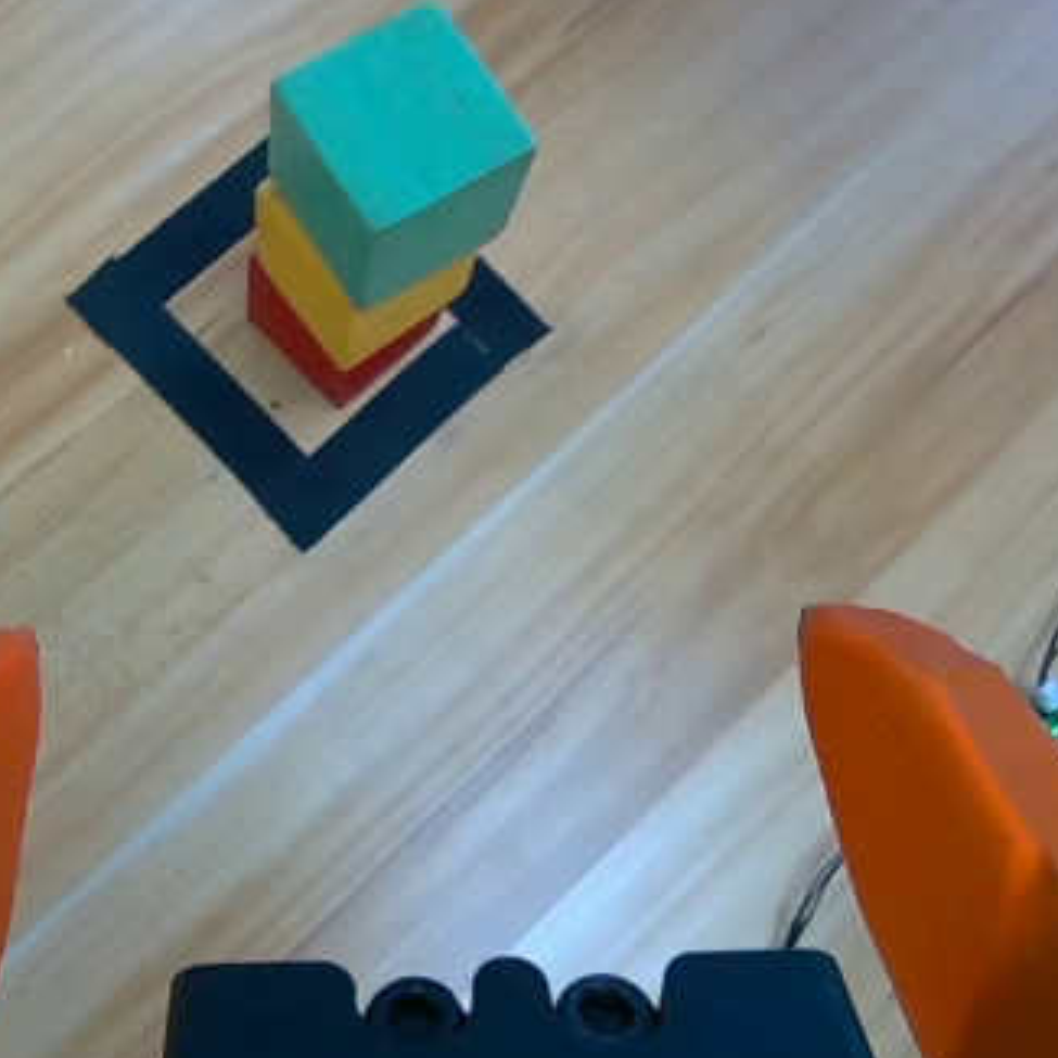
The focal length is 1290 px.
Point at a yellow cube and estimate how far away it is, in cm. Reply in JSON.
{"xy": [353, 330], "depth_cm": 31.2}
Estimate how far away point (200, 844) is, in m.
0.347
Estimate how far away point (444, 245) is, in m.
0.290
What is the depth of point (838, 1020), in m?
0.075
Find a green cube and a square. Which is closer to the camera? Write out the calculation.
Green cube: pixel (402, 151), depth ≈ 26.3 cm
Square: pixel (301, 486), depth ≈ 36.9 cm
Compare the depths: 26.3 < 36.9
Closer: green cube
